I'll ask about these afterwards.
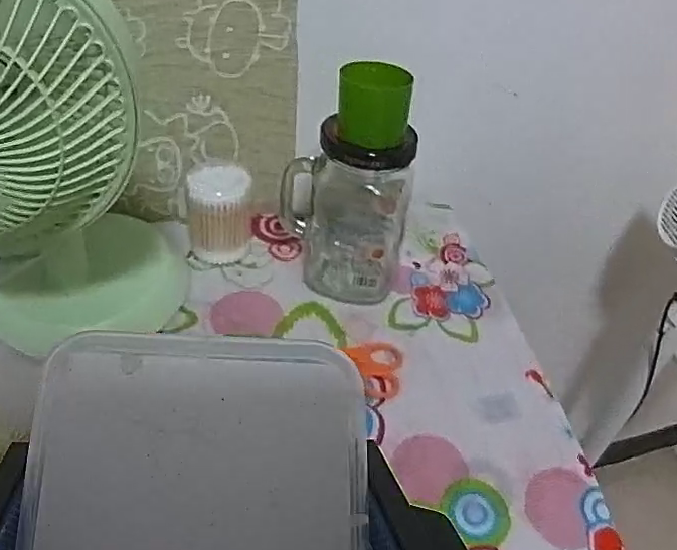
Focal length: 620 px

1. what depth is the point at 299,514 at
around 93 mm
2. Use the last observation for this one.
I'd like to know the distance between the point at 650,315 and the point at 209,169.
around 754 mm
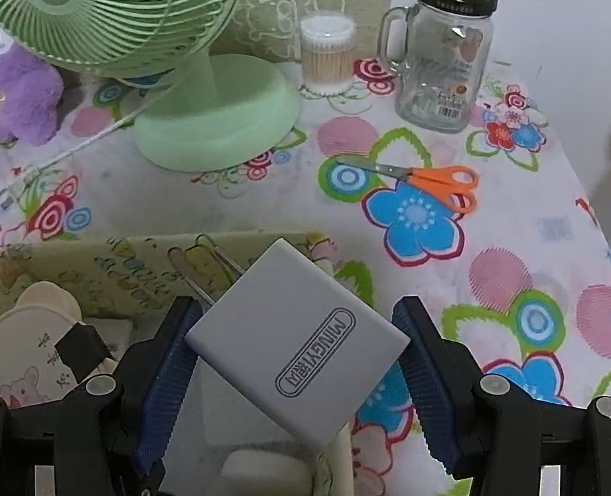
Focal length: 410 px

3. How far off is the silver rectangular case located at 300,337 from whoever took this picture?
around 99 mm
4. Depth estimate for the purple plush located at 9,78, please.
around 327 mm
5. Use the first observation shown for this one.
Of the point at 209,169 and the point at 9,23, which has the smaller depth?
the point at 9,23
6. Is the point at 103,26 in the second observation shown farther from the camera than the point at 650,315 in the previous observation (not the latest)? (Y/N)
N
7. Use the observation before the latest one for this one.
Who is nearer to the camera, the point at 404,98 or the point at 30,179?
the point at 30,179
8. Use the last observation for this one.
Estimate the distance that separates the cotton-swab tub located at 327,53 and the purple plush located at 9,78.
around 345 mm
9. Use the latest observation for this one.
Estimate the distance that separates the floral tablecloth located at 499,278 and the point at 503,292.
around 12 mm
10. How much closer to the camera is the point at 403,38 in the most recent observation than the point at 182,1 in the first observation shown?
124 mm
